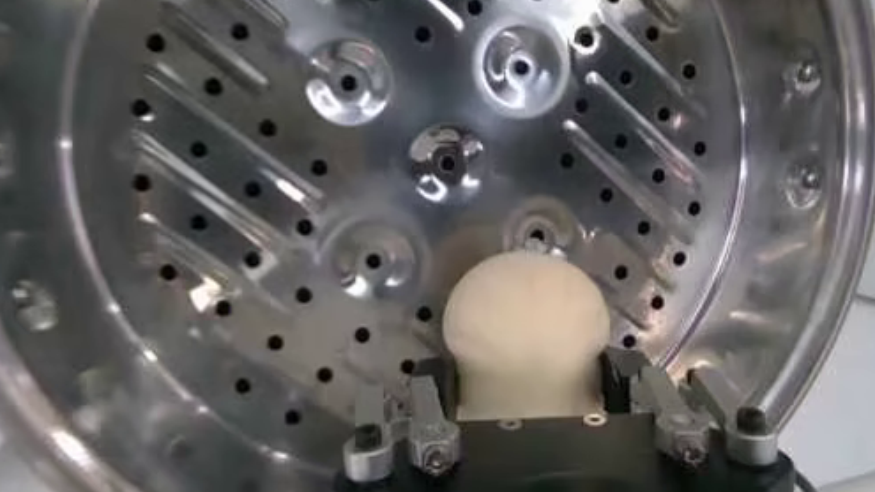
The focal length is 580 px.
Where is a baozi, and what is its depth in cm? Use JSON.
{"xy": [524, 326], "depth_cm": 22.6}
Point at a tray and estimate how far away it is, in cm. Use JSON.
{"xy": [287, 213], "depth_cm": 23.1}
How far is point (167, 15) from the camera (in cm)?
21.3
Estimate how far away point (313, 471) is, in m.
0.223
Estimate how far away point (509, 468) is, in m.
0.141
